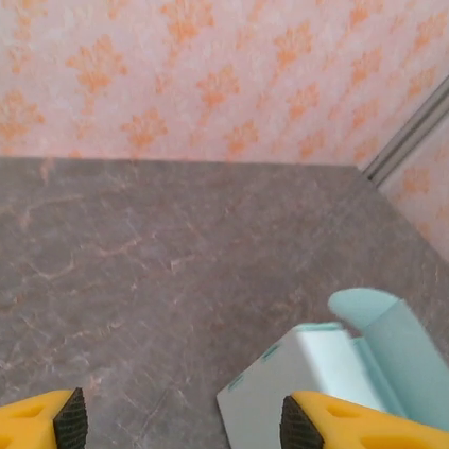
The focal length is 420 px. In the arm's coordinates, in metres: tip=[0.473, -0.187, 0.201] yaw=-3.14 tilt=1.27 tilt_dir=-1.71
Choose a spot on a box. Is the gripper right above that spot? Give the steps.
Box: at (327, 372)
Going straight down, the gripper lands: below the image
Offset right in the image ≈ 0.122 m
Offset up in the image ≈ 0.078 m
Image right, in the arm's axes = (cos(yaw), sin(yaw)) = (cos(-3.14), sin(-3.14)) = (-1.000, -0.002)
Image up, in the arm's axes = (-sin(yaw), cos(yaw)) = (0.002, -1.000)
Move = offset right × image right + offset up × image up = 0.122 × (-1.000, -0.002) + 0.078 × (0.002, -1.000) = (-0.122, -0.078) m
Goal = tip + move = (0.473, -0.187) + (-0.122, -0.078) = (0.351, -0.265) m
Length of the move = √((-0.122)² + (-0.078)²) = 0.145 m
Lined up (within 0.02 m)? 0.145 ≥ 0.02, so no
